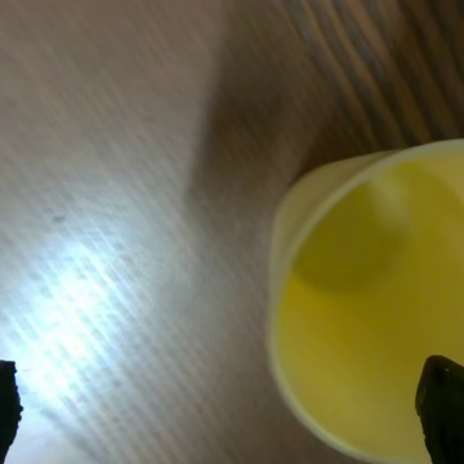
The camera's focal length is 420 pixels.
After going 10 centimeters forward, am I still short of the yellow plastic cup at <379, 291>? nope
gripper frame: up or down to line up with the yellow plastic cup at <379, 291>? down
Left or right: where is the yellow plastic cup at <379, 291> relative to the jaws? right
